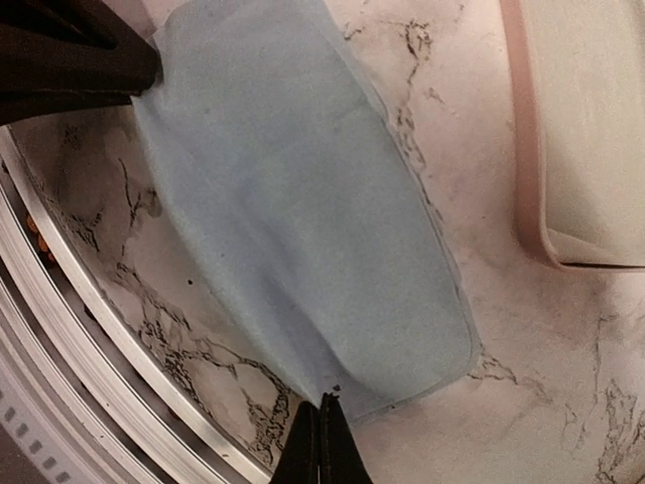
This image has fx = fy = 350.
the spot at (598, 192)–the spot at (356, 463) distance (centimeters)	11
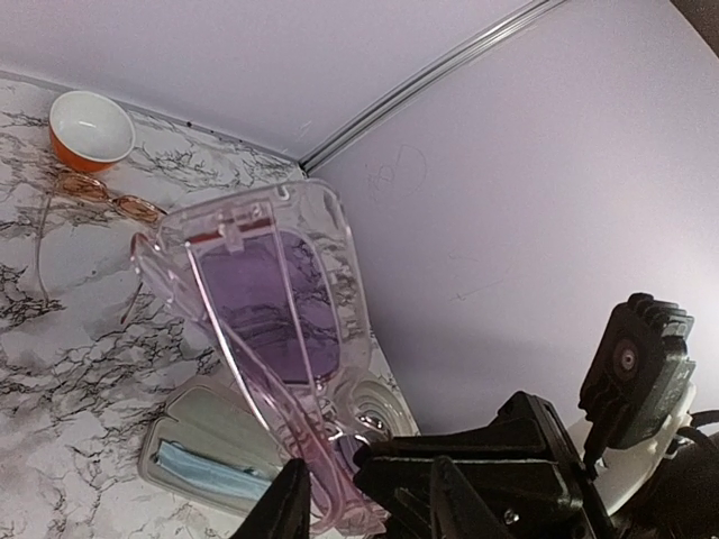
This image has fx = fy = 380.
the spot at (378, 231)–the spot at (184, 97) distance (centimeters)	48
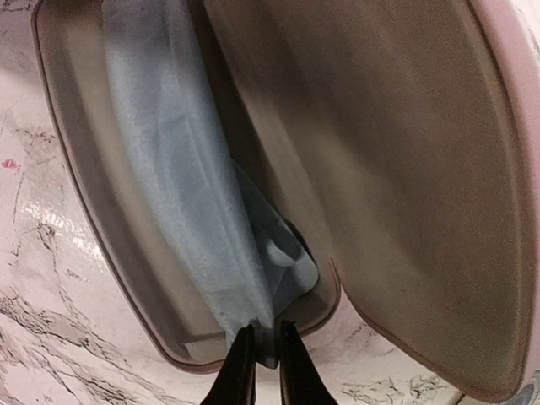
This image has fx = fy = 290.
the spot at (56, 277)–the spot at (348, 272) distance (centimeters)	12
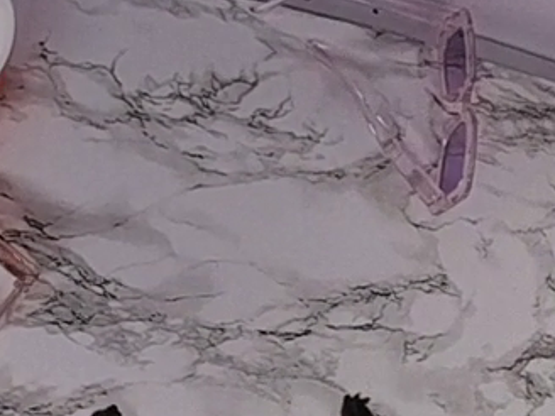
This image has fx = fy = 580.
the spot at (244, 237)–the spot at (188, 234) distance (centimeters)	3
